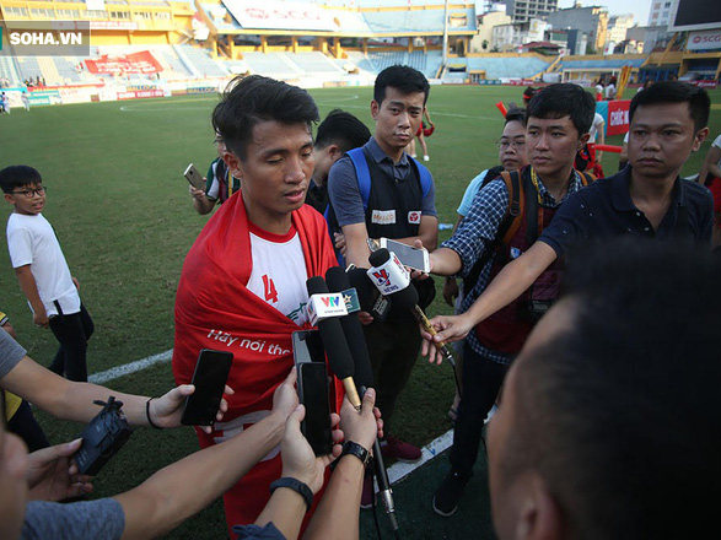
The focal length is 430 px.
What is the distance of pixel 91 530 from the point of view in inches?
39.9

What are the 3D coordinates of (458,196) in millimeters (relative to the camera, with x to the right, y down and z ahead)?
(1992, -1492, 8784)

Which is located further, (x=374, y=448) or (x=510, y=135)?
(x=510, y=135)

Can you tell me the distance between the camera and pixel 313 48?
6239 cm

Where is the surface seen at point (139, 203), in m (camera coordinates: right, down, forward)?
(-4.73, -1.43, 8.97)

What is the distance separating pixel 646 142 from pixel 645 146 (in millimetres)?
23

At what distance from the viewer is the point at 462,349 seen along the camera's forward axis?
2750mm

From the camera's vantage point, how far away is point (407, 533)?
2468 mm

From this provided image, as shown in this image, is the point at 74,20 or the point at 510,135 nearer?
the point at 510,135

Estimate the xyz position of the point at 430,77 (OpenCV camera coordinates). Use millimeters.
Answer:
(9869, -27321, 61058)

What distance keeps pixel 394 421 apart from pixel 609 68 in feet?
201

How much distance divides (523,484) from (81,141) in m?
19.1

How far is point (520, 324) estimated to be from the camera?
235cm

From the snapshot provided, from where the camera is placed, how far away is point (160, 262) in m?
6.16

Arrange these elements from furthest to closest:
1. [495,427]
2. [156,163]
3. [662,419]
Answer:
[156,163], [495,427], [662,419]

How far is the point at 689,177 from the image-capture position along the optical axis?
9.12 metres

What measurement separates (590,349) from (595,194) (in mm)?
1770

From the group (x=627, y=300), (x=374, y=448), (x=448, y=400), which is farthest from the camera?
(x=448, y=400)

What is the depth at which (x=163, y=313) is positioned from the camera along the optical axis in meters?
4.80

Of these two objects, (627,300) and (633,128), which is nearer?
(627,300)

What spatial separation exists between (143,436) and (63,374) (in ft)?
3.64

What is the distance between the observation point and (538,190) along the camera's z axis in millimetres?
2380

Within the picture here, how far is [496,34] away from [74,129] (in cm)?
8155
